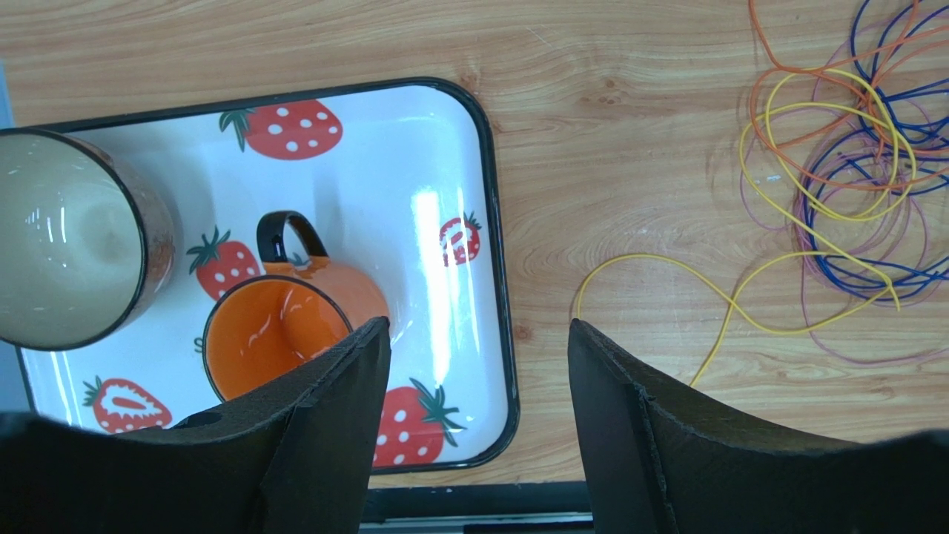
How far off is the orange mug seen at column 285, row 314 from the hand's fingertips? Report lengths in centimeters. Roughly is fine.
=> The gap is 23 centimeters.
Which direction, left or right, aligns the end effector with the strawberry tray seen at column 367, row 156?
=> Should be left.
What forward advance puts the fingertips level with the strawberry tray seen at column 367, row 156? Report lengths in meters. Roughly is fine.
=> 0.19 meters forward.
